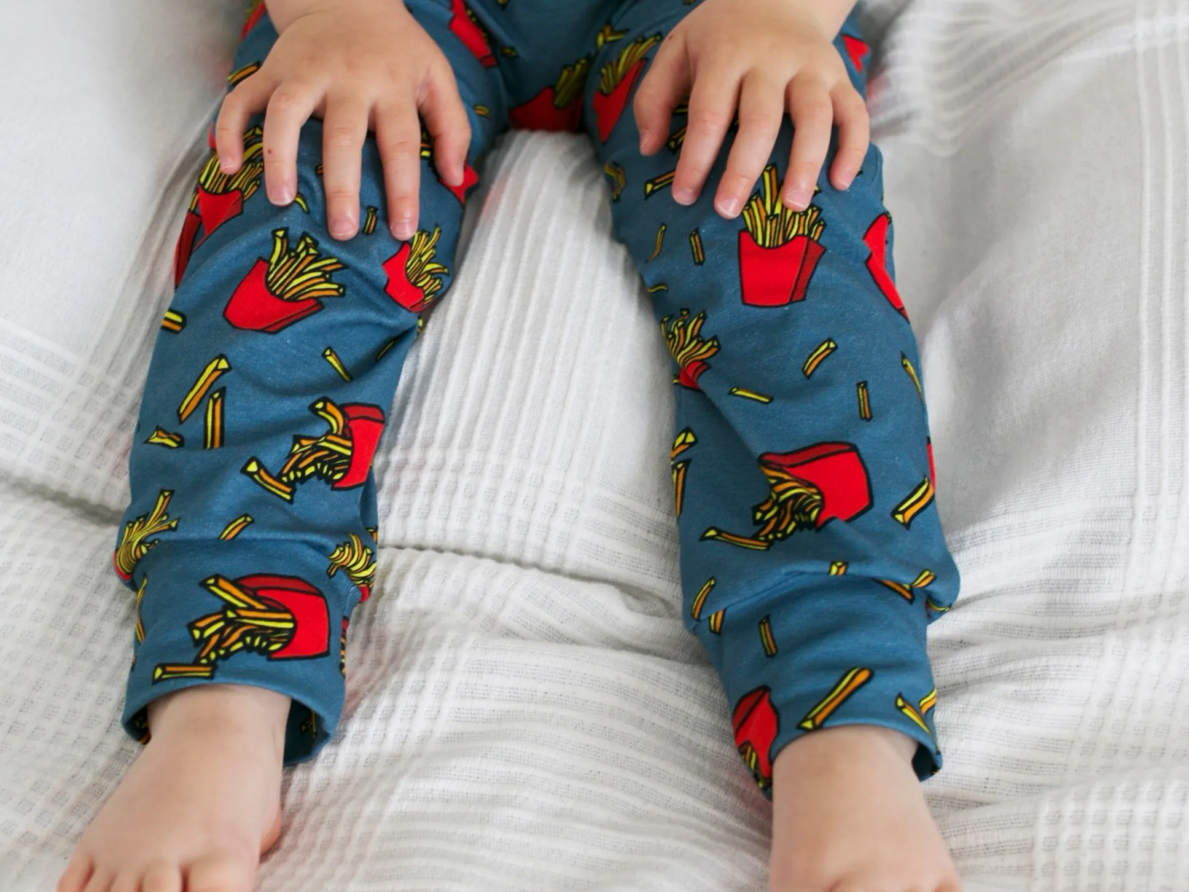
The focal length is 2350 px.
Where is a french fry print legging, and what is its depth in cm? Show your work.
Pixel: (730, 335)
Opposite edges: (154, 354), (924, 426)
Span in pixels = √((924 − 154)² + (426 − 354)²) = 773 px
Actual span ≈ 25.0 cm
Distance = focal length × actual span ÷ span in pixels = 2350 × 25.0 ÷ 773 = 76.0 cm
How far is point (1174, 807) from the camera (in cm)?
68.0
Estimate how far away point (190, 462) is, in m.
0.748
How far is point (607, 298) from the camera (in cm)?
81.3
